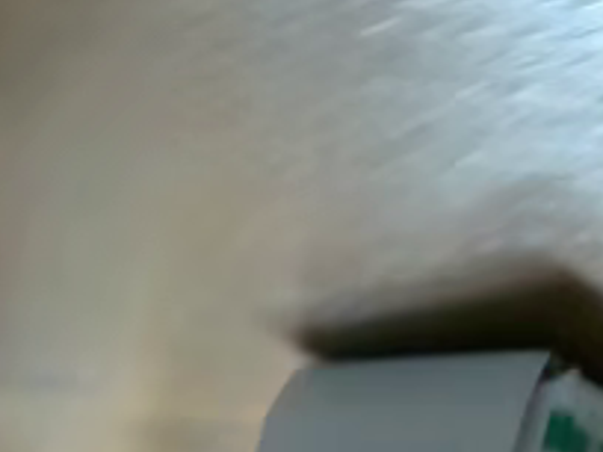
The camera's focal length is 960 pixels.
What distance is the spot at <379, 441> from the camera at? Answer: about 127 millimetres
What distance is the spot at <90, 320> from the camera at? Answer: about 161 millimetres
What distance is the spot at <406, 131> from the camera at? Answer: about 84 millimetres
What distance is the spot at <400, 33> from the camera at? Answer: about 71 millimetres
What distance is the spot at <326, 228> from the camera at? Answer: about 107 millimetres
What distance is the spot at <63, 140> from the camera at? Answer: about 101 millimetres
